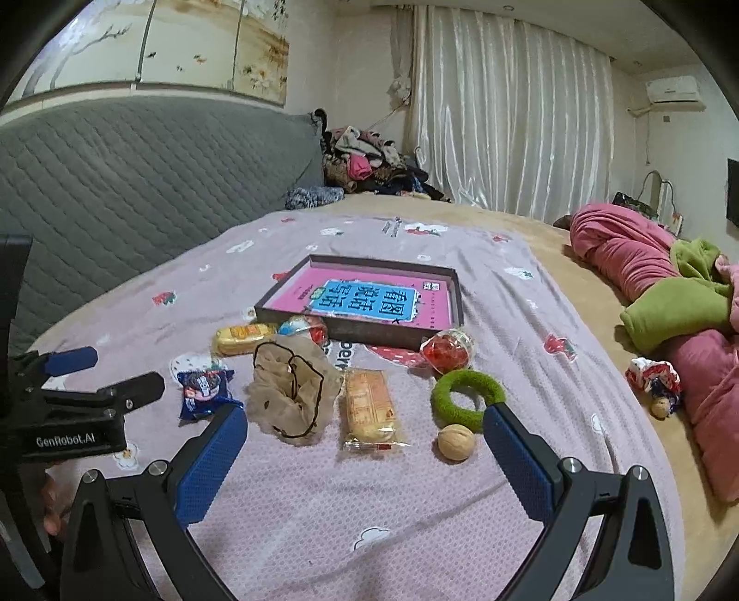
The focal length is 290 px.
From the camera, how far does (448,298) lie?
488mm

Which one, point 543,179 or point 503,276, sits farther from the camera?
point 543,179

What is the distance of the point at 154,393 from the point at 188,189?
894mm

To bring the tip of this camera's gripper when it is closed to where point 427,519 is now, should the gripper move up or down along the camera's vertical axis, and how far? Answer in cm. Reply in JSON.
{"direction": "down", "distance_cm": 11.0}

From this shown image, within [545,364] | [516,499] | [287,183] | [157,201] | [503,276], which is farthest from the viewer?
[287,183]

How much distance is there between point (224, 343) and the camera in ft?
1.089

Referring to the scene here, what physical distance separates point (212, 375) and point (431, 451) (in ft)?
0.786

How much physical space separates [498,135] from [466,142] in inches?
13.42

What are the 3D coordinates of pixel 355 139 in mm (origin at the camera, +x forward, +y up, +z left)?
(1826, 1394, 87)

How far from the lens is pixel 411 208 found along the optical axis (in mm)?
1295

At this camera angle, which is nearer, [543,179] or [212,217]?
[212,217]

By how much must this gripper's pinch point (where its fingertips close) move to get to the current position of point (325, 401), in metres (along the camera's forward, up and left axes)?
(0.110, -0.031, 0.037)

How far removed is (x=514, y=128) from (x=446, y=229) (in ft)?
7.017

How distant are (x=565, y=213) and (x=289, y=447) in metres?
3.142

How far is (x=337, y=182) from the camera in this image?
1.736m

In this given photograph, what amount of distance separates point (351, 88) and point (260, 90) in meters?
1.442

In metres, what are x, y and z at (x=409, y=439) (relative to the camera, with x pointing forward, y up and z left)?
(0.240, -0.105, -0.039)

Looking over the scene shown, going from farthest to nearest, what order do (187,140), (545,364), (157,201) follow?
(187,140) → (157,201) → (545,364)

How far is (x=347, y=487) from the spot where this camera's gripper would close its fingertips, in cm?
11.4

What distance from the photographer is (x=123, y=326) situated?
0.363m

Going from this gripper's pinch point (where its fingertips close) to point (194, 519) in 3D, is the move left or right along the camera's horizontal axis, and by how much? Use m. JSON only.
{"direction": "left", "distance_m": 0.050}

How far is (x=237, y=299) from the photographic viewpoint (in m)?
0.468

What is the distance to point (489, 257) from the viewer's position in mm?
670

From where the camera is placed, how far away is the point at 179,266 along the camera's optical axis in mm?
579

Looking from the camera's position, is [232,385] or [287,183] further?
[287,183]

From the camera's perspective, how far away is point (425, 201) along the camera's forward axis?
60.18 inches

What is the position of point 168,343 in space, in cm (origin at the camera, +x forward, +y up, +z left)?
(34.4, -3.0, 29.1)
